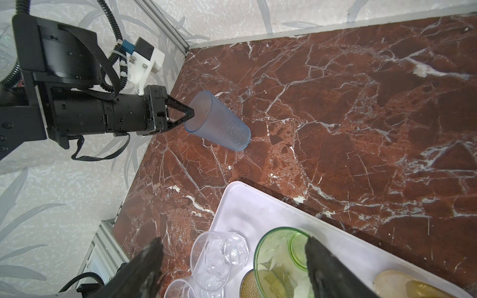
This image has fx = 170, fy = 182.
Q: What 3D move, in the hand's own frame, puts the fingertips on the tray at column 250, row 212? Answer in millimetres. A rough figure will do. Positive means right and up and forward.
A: [36, -184, 203]
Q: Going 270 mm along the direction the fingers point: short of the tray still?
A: no
